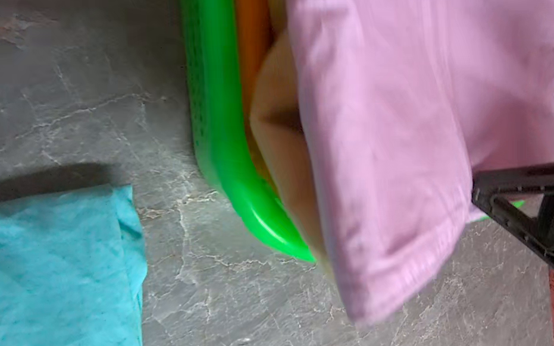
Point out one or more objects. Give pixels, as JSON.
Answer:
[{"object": "green basket", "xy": [205, 41]}]

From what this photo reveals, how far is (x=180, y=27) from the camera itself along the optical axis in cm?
28.2

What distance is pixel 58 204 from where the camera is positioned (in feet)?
0.707

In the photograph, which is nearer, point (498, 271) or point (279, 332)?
point (279, 332)

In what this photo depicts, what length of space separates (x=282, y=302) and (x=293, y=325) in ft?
0.067

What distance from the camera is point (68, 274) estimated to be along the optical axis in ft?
0.677

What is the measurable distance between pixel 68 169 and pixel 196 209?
70 millimetres

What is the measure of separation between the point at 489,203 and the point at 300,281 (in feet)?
0.518

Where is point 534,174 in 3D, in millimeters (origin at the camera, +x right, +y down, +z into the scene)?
(193, 1, 267)

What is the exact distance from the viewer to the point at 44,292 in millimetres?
201

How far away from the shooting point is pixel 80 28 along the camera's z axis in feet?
0.819

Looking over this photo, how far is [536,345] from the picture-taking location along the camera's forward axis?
1.848 ft

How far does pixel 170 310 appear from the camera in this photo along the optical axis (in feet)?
0.848

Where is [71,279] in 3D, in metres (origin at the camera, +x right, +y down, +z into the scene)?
(-0.089, 0.046, 0.206)

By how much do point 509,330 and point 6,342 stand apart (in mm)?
565

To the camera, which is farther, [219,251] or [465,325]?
[465,325]

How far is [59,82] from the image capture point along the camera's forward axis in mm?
242
